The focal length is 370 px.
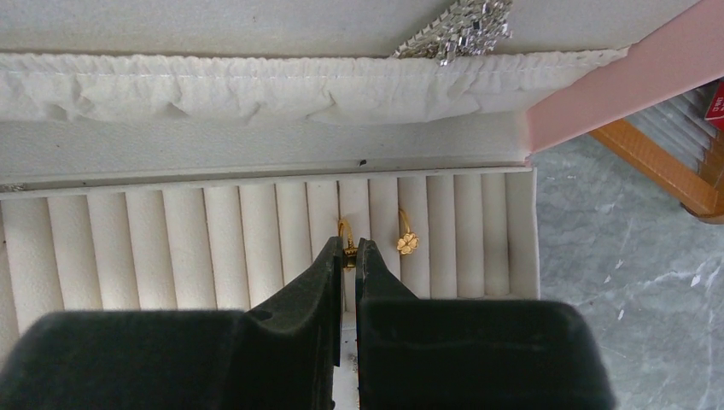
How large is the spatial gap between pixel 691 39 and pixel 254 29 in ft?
0.366

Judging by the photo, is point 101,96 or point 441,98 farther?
point 441,98

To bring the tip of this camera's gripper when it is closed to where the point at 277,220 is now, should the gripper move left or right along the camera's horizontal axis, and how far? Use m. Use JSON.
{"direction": "left", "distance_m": 0.032}

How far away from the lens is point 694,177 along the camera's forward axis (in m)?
0.261

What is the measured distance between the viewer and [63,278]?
0.138m

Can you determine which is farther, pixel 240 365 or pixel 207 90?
pixel 207 90

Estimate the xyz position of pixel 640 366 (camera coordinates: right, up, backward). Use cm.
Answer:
(21.5, -12.9, -29.0)

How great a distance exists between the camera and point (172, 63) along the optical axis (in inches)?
3.46

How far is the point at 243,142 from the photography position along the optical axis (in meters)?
0.133

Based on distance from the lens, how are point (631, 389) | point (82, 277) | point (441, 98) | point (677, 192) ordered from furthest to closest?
point (631, 389)
point (677, 192)
point (82, 277)
point (441, 98)

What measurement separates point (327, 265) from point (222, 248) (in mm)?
59

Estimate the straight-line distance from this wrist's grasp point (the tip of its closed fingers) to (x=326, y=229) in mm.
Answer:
17

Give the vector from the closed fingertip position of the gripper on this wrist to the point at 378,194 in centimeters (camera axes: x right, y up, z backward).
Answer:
(1.0, 2.3, -1.4)

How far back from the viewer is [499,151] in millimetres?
160

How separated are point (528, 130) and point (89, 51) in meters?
0.154

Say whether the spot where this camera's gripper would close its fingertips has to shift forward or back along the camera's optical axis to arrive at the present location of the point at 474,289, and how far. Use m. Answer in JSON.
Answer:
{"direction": "forward", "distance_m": 0.026}

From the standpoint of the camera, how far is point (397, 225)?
0.542ft

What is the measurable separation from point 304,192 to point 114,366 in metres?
0.127

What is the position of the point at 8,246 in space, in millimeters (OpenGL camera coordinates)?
(-129, -15, -131)

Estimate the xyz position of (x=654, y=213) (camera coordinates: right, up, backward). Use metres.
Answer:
(0.220, -0.008, -0.283)

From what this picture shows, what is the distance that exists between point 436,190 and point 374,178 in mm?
30

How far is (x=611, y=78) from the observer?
11.9 centimetres

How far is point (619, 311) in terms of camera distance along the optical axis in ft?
0.922

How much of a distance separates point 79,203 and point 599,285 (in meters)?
0.320

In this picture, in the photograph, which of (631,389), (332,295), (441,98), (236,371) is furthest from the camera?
(631,389)

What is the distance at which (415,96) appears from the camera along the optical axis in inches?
4.38

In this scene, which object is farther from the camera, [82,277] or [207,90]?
[82,277]
